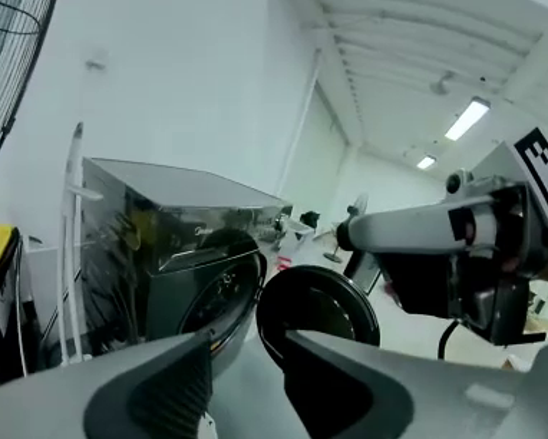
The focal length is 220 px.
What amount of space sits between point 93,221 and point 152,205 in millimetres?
325

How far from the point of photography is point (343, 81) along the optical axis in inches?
106.77

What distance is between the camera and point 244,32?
1.130 m

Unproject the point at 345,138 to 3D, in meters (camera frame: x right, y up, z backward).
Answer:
(1.656, 1.863, -4.790)

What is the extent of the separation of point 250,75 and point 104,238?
4.648 ft

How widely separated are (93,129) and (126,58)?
1.119 feet

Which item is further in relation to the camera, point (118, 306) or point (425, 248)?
point (118, 306)

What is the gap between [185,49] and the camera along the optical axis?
87.4 cm

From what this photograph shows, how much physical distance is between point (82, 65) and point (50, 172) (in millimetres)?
441

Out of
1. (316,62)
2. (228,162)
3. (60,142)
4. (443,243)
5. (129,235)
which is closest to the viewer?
(443,243)

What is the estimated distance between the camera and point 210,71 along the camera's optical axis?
1062 mm

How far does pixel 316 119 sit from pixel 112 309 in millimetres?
3194

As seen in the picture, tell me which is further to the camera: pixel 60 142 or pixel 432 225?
pixel 60 142

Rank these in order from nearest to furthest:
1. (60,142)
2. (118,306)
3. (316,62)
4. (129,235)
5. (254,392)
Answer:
1. (129,235)
2. (118,306)
3. (60,142)
4. (254,392)
5. (316,62)

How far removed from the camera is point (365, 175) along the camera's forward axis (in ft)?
18.067

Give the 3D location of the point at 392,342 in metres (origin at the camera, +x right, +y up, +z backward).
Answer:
(1.390, -1.380, -2.150)

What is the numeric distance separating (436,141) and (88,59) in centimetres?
478.3

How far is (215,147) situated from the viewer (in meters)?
1.354

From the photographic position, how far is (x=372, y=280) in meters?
3.066

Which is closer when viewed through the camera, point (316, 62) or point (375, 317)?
point (375, 317)

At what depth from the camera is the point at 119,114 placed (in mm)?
749

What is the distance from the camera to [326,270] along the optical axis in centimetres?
69.0

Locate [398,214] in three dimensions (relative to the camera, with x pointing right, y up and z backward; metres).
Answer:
(0.076, 0.003, -0.126)
